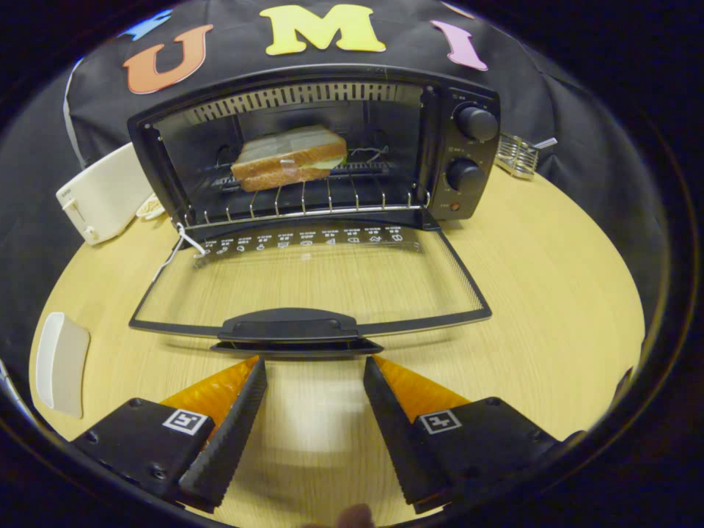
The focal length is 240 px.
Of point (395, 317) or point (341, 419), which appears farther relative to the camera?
point (395, 317)

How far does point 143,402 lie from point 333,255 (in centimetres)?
20.2

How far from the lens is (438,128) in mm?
156

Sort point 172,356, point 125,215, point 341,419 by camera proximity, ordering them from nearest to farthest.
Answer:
point 341,419 → point 172,356 → point 125,215

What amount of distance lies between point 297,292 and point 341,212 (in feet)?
0.319

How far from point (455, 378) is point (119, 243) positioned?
49.4 cm

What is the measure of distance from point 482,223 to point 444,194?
0.335ft

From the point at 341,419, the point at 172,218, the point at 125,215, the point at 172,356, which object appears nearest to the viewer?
the point at 341,419

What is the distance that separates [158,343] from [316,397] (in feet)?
0.472

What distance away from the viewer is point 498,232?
0.257 metres

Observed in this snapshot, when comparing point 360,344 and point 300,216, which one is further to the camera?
point 300,216

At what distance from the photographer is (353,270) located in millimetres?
213

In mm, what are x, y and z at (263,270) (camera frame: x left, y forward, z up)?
(81, 212, -6)

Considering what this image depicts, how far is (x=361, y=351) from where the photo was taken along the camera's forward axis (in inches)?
5.33

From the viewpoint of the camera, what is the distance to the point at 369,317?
0.175m

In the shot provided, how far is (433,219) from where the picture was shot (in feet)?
0.734

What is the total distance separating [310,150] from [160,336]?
0.748 feet

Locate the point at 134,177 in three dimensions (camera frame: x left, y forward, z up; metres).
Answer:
(0.398, 0.283, 0.199)

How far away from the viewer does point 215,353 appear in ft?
0.476

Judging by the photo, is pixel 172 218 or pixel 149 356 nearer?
pixel 149 356

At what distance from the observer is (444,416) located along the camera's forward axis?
6.6cm

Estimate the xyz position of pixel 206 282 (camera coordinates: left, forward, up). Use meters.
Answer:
(0.137, 0.198, -0.020)

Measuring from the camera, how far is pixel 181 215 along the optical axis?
19.9cm
